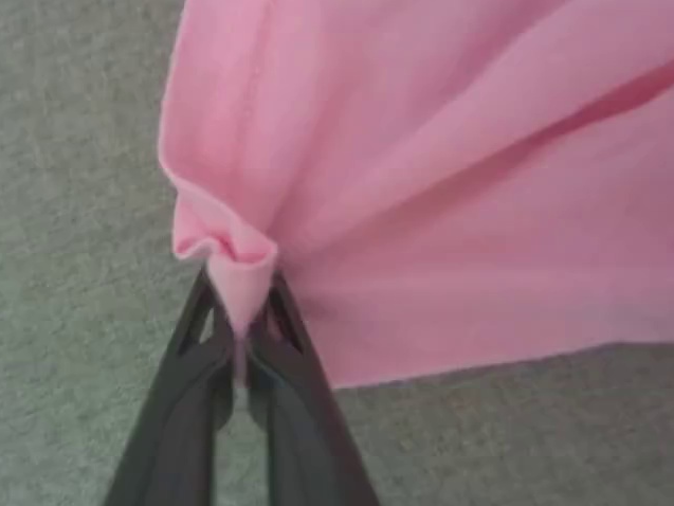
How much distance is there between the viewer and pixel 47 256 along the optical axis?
0.123 m

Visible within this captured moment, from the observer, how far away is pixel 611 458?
12.4 centimetres

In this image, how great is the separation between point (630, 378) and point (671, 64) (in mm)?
66

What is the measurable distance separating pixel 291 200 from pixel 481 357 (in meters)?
0.053

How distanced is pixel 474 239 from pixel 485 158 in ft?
0.056

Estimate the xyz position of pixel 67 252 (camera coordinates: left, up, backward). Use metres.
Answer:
(0.068, 0.000, -0.123)

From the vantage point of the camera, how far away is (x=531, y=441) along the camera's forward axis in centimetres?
12.4

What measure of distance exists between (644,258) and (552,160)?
0.095 ft

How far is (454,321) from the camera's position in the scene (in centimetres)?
11.8

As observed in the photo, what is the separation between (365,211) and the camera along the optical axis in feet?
0.364

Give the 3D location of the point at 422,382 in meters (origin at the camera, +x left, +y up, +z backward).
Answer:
(-0.018, -0.028, -0.122)

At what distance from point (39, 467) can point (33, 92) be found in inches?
3.77

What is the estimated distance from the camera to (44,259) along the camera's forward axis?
0.405 feet

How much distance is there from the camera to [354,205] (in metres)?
0.110

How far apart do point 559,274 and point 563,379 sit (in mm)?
23

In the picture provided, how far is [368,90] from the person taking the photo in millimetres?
110

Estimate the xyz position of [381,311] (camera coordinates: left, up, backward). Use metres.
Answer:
(-0.009, -0.012, -0.115)

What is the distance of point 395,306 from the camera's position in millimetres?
115
